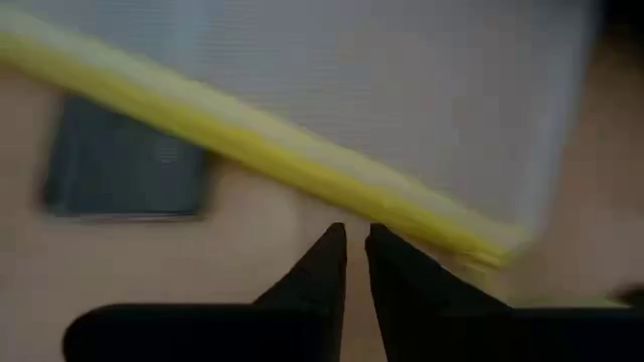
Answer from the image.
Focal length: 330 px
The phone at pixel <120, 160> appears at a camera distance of 5.8 in.
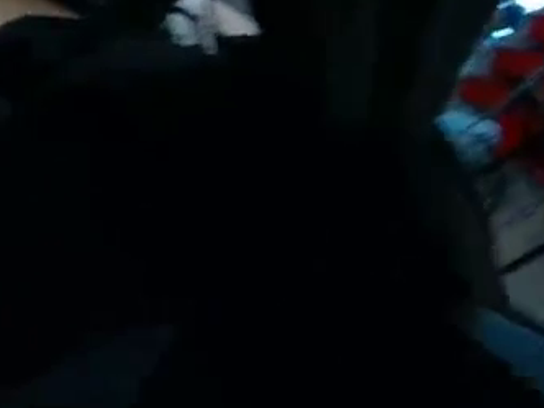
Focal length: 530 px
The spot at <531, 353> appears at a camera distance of 2.8 in.
